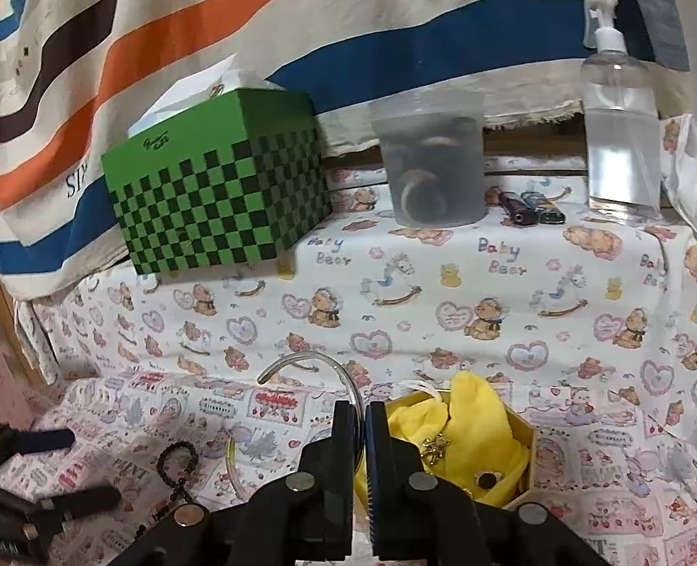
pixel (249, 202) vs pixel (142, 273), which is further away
pixel (142, 273)
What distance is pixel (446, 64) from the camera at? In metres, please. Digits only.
0.281
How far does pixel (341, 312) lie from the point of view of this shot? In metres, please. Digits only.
0.296
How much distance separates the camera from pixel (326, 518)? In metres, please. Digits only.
0.066
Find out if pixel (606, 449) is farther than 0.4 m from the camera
nope
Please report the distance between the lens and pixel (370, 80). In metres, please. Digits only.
0.299
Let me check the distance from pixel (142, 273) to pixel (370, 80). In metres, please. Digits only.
0.291
